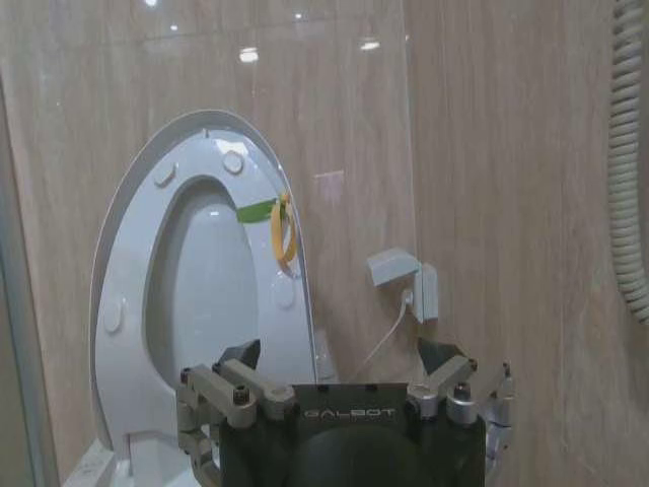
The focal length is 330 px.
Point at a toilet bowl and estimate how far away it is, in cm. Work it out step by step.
Position in the image: (190, 281)
Edge pixels: (90, 306), (307, 288)
Size in pixels = √((307 - 90)² + (306 - 288)²) = 218 px
Real size ≈ 37.9 cm
Distance = focal length · real size / size in pixels = 330 · 37.9 / 218 = 57.4 cm
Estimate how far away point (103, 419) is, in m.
0.57
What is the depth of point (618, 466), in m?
0.33
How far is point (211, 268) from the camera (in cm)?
63.6
